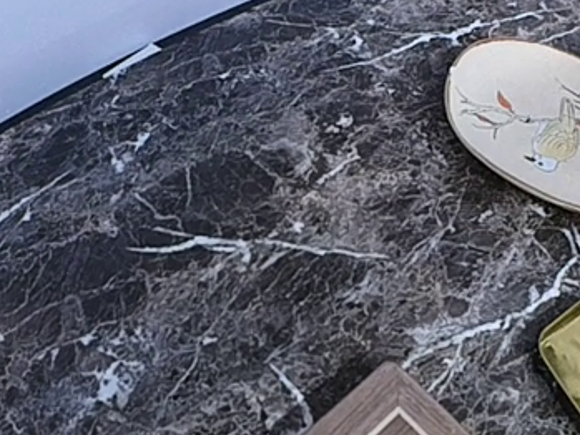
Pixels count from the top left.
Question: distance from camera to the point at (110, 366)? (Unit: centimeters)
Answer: 32.0 centimeters.

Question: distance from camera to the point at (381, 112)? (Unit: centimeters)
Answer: 45.5 centimeters.

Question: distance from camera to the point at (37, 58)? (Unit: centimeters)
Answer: 43.8 centimeters.

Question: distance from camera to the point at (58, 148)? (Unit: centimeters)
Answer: 41.9 centimeters.

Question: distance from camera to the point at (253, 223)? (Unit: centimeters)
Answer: 38.5 centimeters.

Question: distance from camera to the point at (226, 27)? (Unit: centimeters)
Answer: 51.4 centimeters.

